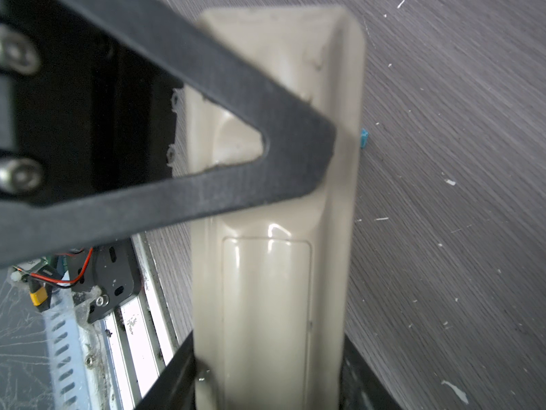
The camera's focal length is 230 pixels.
Question: Is the separation between pixel 182,316 and the camera under 10 cm?
Answer: no

Question: How far does pixel 439,167 lie from the point of view of this shot in centimetres?
Answer: Depth: 18.7 cm.

Question: camera to pixel 421,87 distance pls
Use centimetres.
Answer: 20.7 cm.

